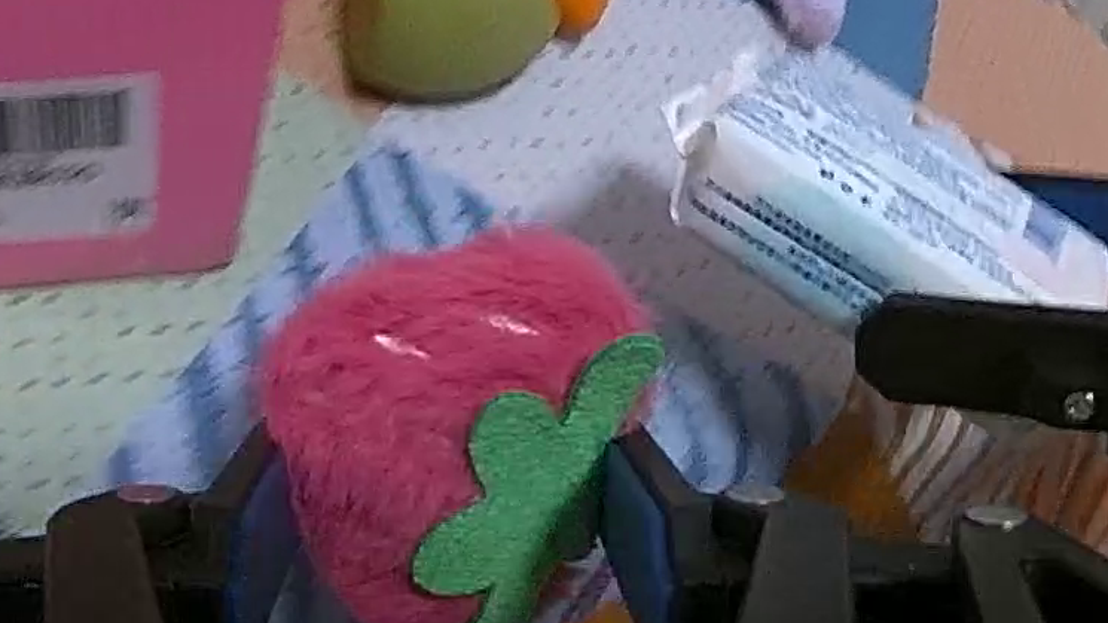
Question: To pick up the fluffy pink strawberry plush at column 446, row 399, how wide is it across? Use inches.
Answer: 1.9 in

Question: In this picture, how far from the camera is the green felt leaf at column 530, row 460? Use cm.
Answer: 14.2 cm

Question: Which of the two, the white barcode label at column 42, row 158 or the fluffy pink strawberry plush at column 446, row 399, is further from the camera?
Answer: The white barcode label

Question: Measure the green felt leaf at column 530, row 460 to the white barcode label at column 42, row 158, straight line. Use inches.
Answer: 3.7 in

